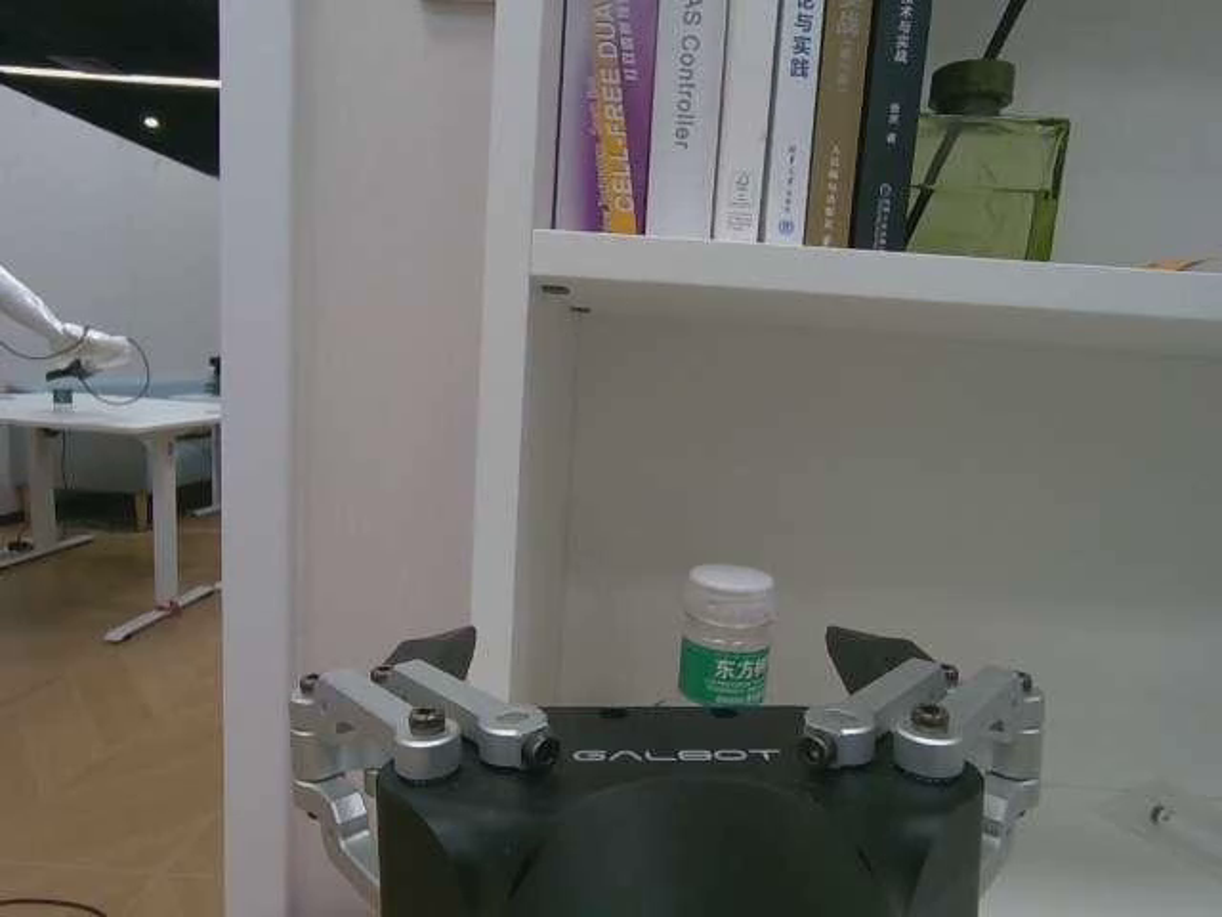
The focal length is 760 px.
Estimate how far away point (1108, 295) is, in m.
0.287
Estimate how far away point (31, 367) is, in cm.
319.7
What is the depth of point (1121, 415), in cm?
52.6
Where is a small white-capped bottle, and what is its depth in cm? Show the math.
Position in the image: (726, 637)
Edges: (682, 632), (770, 640)
Size in the image = √((770 − 682)² + (640 − 632)²) = 88 px
True size ≈ 3.9 cm
Distance = focal length × true size / size in the image = 760 × 3.9 / 88 = 33.7 cm
